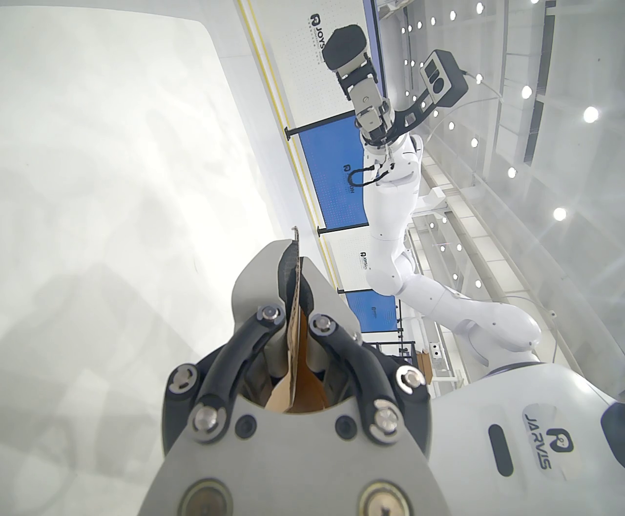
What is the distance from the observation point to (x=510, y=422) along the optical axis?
0.323 meters

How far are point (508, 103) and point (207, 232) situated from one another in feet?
18.757

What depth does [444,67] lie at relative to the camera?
0.277 meters

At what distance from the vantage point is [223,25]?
1.686 m

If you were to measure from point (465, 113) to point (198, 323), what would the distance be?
666.2 centimetres

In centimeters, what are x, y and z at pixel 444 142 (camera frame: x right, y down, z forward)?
(364.7, -298.6, 568.8)

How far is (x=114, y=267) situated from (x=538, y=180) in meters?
5.492

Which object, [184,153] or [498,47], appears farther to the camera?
[498,47]

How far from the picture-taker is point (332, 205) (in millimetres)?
3313

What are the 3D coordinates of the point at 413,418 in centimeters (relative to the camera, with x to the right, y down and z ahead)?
(3.1, 4.3, 6.2)

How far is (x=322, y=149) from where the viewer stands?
2.823 meters

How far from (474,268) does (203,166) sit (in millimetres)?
6044

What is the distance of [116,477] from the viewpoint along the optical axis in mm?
188

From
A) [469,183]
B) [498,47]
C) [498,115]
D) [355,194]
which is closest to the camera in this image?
[355,194]

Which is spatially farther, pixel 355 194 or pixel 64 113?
pixel 355 194

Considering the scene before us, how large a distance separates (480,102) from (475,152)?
0.963 metres

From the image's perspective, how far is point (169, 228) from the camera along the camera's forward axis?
0.292 m

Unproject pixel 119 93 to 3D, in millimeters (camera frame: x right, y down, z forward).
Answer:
(-195, -183, 238)

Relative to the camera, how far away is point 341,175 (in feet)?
9.784

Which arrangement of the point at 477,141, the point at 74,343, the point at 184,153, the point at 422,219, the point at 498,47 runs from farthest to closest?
the point at 422,219 → the point at 477,141 → the point at 498,47 → the point at 184,153 → the point at 74,343

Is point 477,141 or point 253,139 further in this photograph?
point 477,141

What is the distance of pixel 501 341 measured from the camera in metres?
0.460

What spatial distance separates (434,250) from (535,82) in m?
3.532
